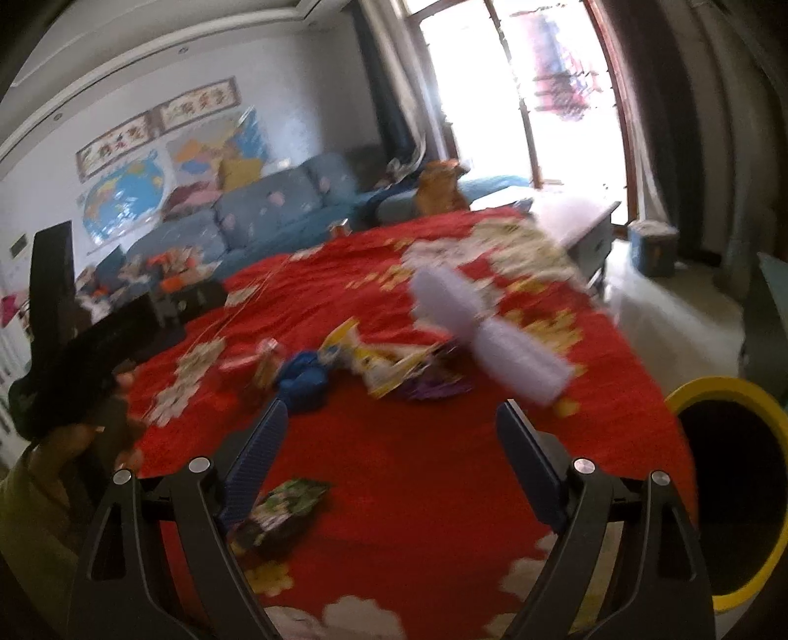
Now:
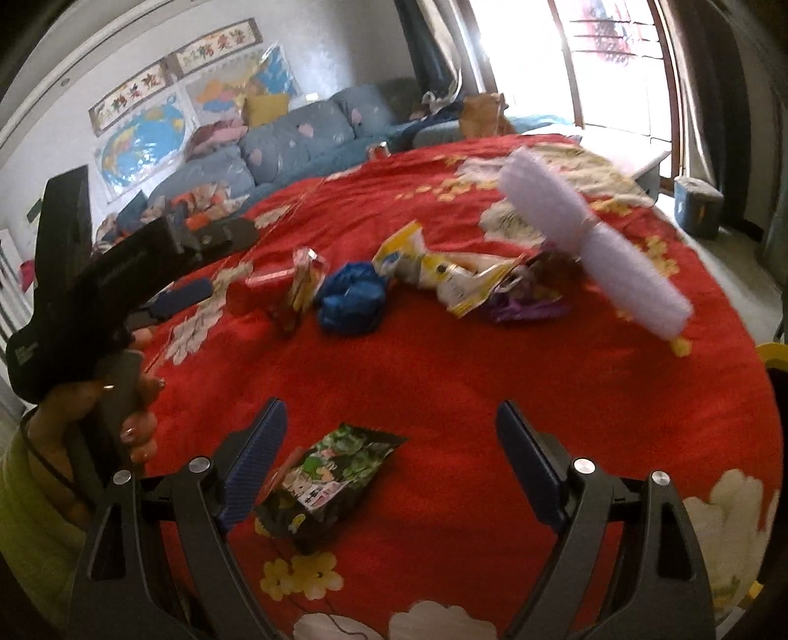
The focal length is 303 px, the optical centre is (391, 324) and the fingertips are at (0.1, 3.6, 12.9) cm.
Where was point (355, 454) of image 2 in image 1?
[301, 496]
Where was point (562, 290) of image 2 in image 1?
[463, 371]
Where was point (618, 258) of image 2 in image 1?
[500, 347]
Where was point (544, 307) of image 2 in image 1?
[447, 387]
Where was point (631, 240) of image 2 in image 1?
[531, 321]
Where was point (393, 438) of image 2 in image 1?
[328, 485]
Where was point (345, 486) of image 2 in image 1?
[293, 514]
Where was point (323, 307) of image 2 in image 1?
[280, 388]
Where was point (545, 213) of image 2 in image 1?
[446, 315]
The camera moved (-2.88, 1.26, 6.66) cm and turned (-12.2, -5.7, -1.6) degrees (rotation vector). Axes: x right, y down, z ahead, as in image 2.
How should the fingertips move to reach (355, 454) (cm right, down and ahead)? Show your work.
Same point in image 1: (301, 496)
Lens distortion: too large to triangulate
Depth ≈ 13.5 cm
Right of the camera ≈ -1.7 cm
Down from the camera ≈ 6.3 cm
From the fingertips = (right, down, depth) − fingertips = (-1.7, 6.3, 13.5) − (0.1, 3.6, 12.9) = (-1.8, 2.7, 0.6) cm
Is that point where the fingertips would close? no
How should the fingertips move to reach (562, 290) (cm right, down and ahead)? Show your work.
Same point in image 1: (463, 371)
Lens distortion: too large to triangulate
Depth ≈ 18.2 cm
Right of the camera ≈ 11.6 cm
Down from the camera ≈ -2.3 cm
From the fingertips = (right, down, depth) − fingertips = (11.6, -2.3, 18.2) − (0.1, 3.6, 12.9) = (11.5, -5.9, 5.3) cm
Is that point where the fingertips would close? no
